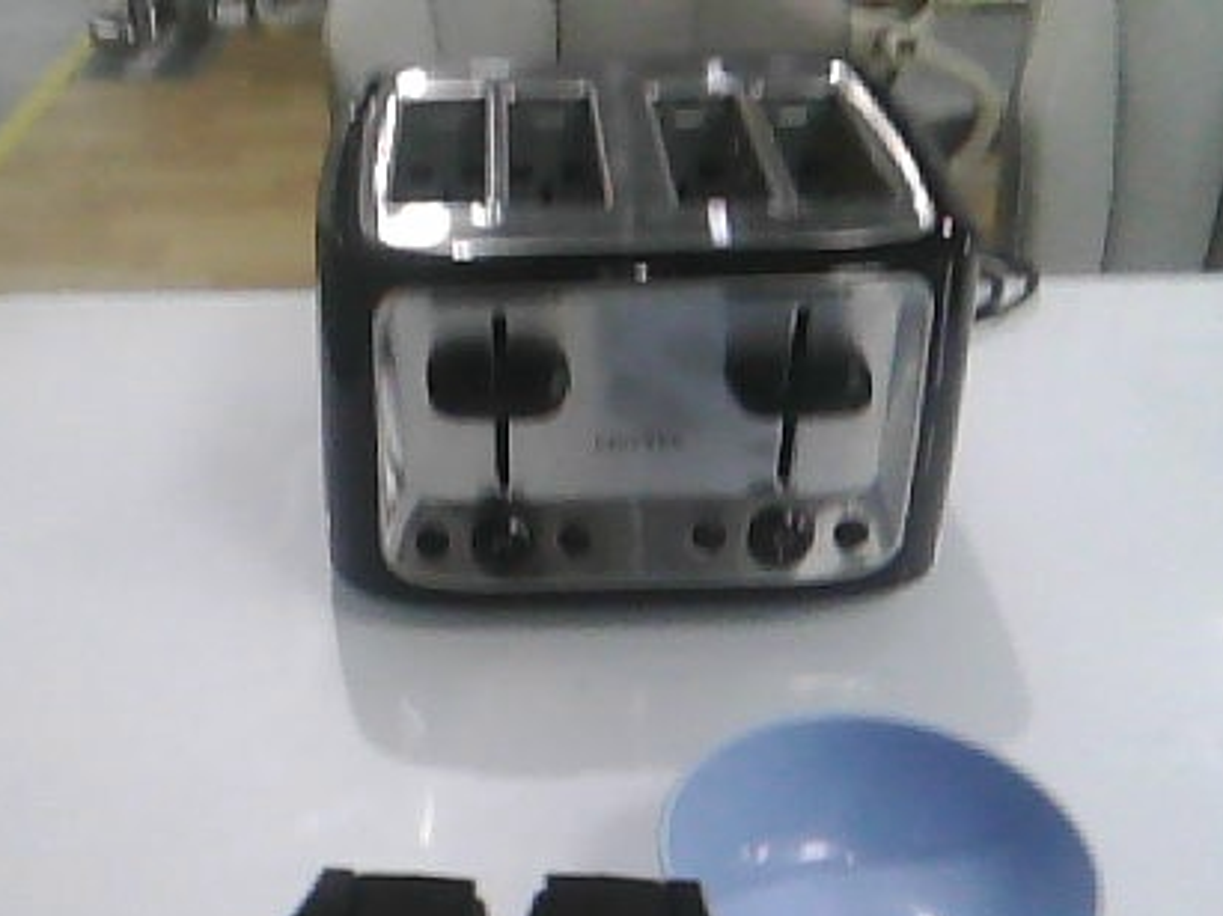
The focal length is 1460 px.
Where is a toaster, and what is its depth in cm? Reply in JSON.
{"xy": [644, 310], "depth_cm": 55.0}
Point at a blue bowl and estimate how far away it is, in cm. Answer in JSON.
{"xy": [888, 875], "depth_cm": 51.1}
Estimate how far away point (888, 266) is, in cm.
54.1
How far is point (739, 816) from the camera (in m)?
0.505
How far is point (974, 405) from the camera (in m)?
0.785
